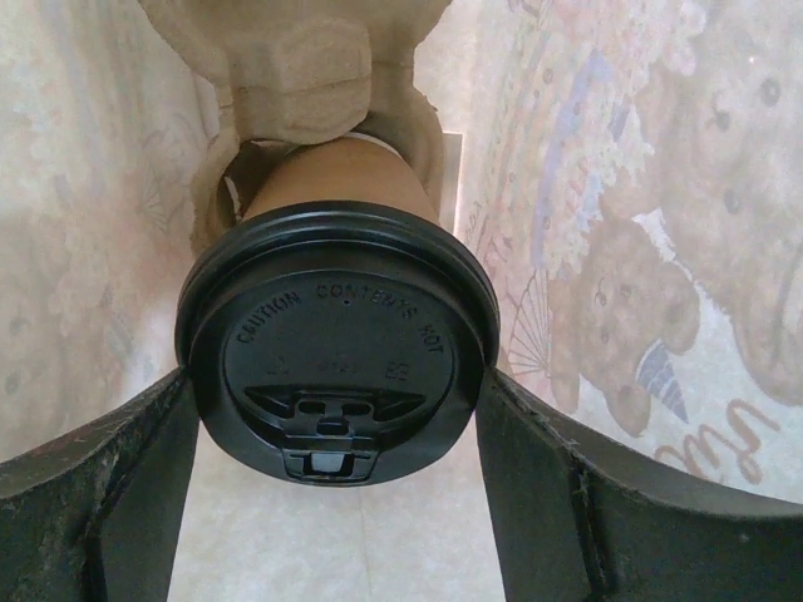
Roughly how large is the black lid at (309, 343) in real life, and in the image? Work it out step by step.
Actual size ≈ 8.2 cm
Edge pixels: (176, 343), (497, 343)
Size in pixels = 497 - 176 = 321 px
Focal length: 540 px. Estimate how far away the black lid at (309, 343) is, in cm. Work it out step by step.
Distance from the camera = focal length × actual size / size in pixels = 540 × 8.2 / 321 = 13.8 cm
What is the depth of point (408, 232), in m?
0.130
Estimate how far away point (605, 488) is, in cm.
7.5
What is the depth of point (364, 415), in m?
0.148
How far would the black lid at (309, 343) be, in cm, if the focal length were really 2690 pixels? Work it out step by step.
Distance from the camera = focal length × actual size / size in pixels = 2690 × 8.2 / 321 = 68.7 cm
